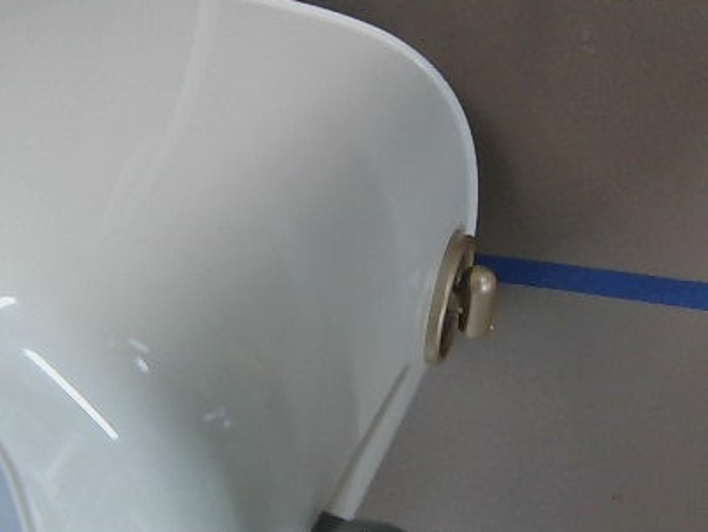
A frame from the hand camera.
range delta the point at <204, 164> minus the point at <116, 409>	3 centimetres
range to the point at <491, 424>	32 centimetres
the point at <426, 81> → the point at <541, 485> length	18 centimetres
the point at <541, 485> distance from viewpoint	32 centimetres
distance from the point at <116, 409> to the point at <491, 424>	21 centimetres
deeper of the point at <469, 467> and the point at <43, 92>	The point at <469, 467>
